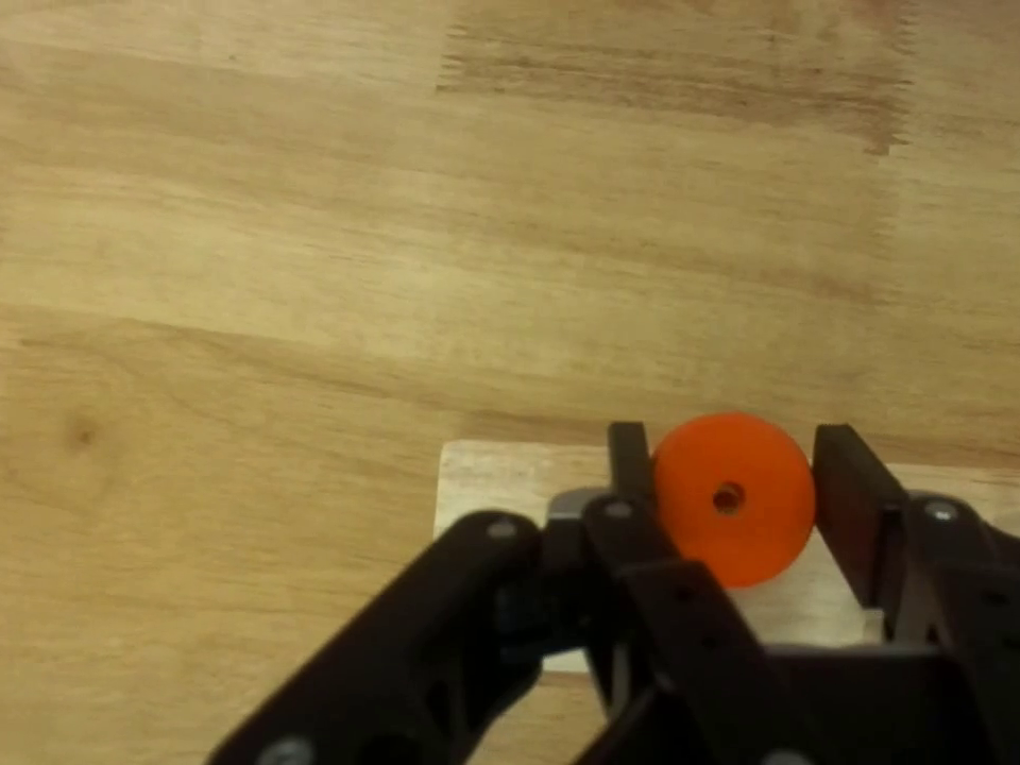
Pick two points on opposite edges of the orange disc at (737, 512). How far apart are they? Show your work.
Actual size: about 3.7 cm
Opposite edges: (725, 413), (746, 586)
Apparent size = sqrt((746 - 725)^2 + (586 - 413)^2) = 174 px
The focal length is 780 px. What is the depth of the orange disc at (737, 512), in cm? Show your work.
Distance = focal length * actual size / apparent size = 780 * 3.7 / 174 = 16.6 cm
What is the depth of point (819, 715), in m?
0.083
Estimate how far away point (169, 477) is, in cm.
20.1
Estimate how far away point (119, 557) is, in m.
0.198
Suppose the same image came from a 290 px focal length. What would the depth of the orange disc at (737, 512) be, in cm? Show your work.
Distance = focal length * actual size / apparent size = 290 * 3.7 / 174 = 6.2 cm
